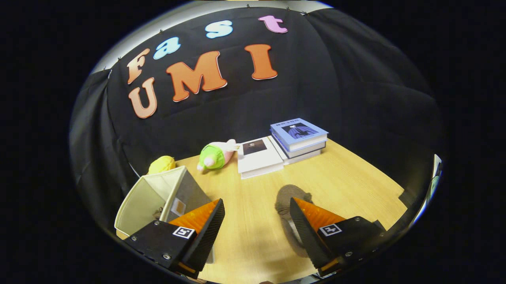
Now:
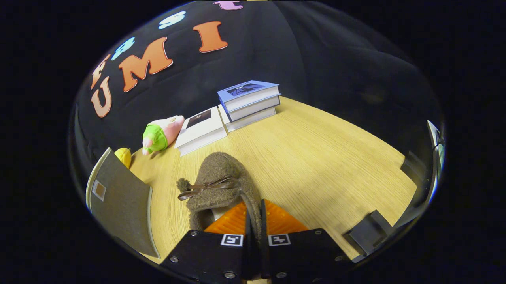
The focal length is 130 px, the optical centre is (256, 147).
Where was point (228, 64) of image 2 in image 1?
[277, 96]
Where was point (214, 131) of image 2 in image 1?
[275, 164]
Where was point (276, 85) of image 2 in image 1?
[325, 132]
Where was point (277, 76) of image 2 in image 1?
[317, 113]
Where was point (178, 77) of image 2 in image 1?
[231, 101]
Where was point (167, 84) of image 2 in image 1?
[219, 106]
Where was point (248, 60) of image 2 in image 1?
[295, 95]
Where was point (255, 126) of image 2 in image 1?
[305, 162]
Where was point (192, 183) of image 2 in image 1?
[259, 203]
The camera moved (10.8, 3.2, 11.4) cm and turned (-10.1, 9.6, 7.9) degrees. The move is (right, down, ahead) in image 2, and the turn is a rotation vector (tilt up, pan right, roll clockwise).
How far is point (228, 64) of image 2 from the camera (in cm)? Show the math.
In image 1: (277, 96)
Lens distortion: too large to triangulate
Depth by eye ≈ 56.3 cm
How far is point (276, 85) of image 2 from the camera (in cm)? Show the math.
In image 1: (325, 132)
Lens distortion: too large to triangulate
Depth by eye ≈ 31.9 cm
